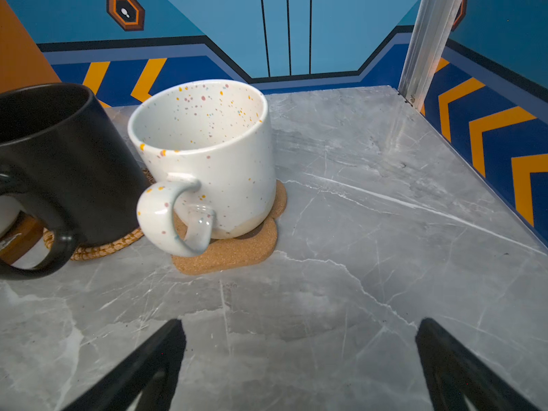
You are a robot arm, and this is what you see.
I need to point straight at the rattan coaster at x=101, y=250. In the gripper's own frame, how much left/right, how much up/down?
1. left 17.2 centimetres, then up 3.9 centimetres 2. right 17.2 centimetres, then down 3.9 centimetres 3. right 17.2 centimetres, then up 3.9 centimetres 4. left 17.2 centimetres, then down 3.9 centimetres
4.
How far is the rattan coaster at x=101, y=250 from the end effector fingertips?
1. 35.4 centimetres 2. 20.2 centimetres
2.
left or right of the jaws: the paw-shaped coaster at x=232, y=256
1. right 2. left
2.
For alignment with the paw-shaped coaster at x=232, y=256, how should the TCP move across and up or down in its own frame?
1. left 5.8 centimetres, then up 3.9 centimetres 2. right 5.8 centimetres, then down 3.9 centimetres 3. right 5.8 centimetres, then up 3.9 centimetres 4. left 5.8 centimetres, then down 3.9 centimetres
4.
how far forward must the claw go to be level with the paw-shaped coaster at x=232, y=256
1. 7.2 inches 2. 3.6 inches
2.
